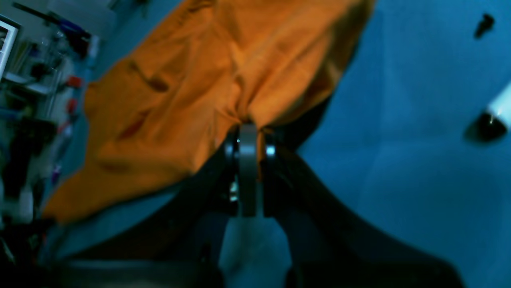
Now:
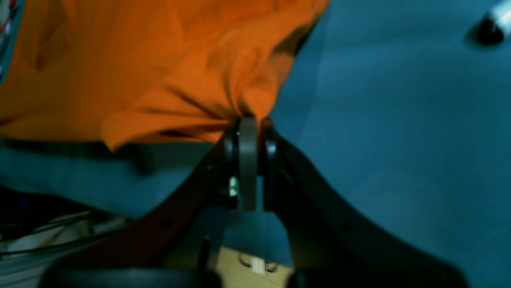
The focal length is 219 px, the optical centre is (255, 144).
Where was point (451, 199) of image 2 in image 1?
out of view
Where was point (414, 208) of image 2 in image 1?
out of view
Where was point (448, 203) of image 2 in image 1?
out of view
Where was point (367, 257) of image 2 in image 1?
on the gripper
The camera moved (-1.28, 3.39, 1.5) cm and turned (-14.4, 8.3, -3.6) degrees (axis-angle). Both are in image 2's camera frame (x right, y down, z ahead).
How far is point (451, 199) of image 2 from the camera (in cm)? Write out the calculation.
Match in image 1: out of view, so can't triangulate
Estimated depth ≈ 12.6 cm
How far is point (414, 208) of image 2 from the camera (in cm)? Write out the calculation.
Match in image 1: out of view, so can't triangulate
Estimated depth ≈ 13.4 cm
